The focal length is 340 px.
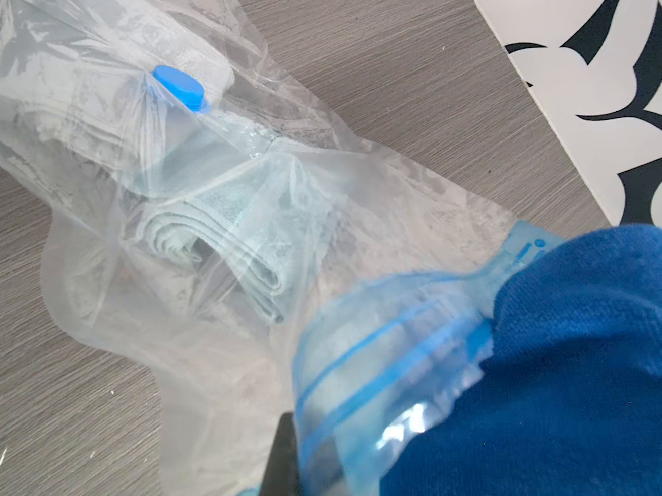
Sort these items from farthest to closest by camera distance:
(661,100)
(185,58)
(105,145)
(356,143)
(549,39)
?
(549,39), (661,100), (356,143), (185,58), (105,145)

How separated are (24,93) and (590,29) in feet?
2.045

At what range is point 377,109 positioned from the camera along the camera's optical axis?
1.325 ft

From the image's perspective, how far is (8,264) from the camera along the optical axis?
24.9cm

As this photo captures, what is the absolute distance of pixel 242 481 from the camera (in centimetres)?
26.1

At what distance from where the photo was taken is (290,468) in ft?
0.241

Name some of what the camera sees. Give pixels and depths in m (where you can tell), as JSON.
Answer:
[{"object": "zip strip", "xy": [398, 369]}, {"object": "valve cap", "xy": [178, 87], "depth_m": 0.248}, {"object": "vacuum bag", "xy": [97, 173]}]

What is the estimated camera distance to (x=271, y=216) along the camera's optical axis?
243mm

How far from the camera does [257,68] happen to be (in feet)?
1.159

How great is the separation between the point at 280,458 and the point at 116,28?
0.317 metres

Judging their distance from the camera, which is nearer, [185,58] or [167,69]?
[167,69]

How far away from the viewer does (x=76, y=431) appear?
245 millimetres

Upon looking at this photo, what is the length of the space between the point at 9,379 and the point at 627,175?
2.420ft

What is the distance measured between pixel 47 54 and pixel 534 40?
23.47 inches

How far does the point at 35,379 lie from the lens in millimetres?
241

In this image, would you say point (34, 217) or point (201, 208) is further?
point (34, 217)

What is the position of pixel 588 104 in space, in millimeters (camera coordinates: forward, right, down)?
(510, 355, -188)

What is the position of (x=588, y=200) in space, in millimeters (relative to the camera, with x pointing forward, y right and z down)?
(492, 342, -60)
